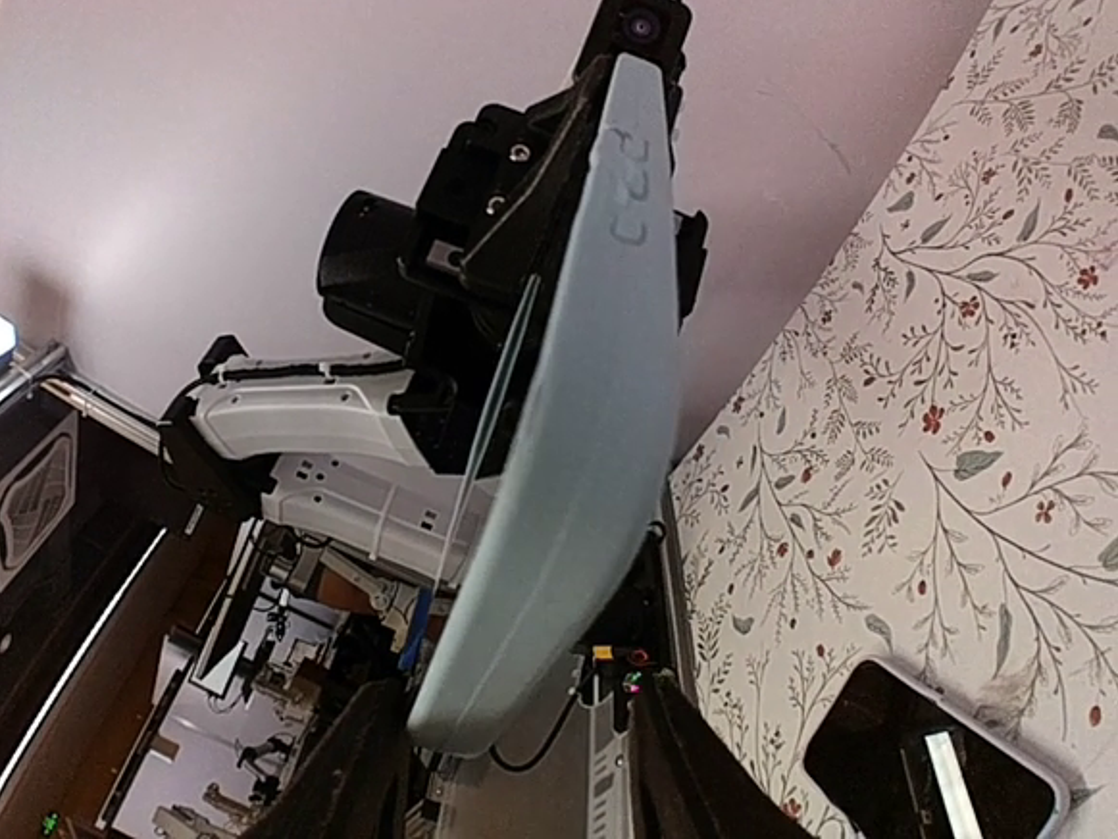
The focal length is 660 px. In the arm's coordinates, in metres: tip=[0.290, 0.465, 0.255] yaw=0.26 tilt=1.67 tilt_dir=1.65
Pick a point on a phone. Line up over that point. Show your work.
Phone: pixel (899, 761)
Going straight down, the gripper lands: below the image
Offset right in the image: about -0.048 m
Offset up in the image: about 0.101 m
Image right, in the arm's axes = (cos(yaw), sin(yaw)) = (cos(0.26), sin(0.26)) = (0.966, 0.257)
Image up, in the arm's axes = (-sin(yaw), cos(yaw)) = (-0.257, 0.966)
Move = offset right * image right + offset up * image up = -0.048 * (0.966, 0.257) + 0.101 * (-0.257, 0.966) = (-0.072, 0.085) m
New position = tip + move = (0.290, 0.465) + (-0.072, 0.085) = (0.218, 0.550) m
Distance to move = sqrt((-0.072)^2 + 0.085^2) = 0.111 m
Lined up before the move (within 0.02 m)? 0.111 >= 0.02, so no
